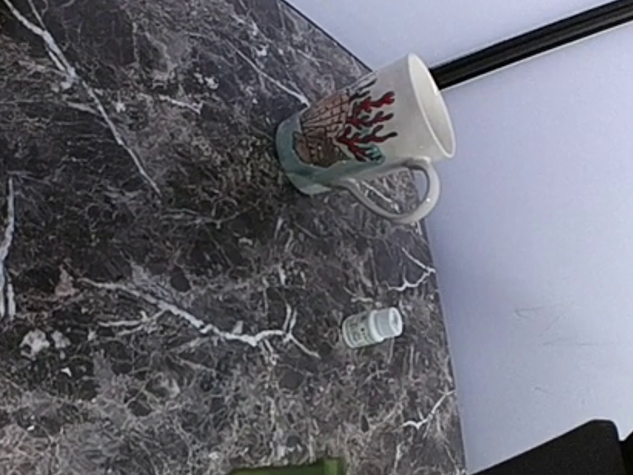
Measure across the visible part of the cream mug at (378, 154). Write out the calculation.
Actual size ≈ 14.6 cm
Edges: (304, 192), (449, 119)
Size in the image = √((449 - 304)² + (192 - 119)²) = 162 px
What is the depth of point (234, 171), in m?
0.405
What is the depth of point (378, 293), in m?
0.562
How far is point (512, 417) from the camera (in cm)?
71.3
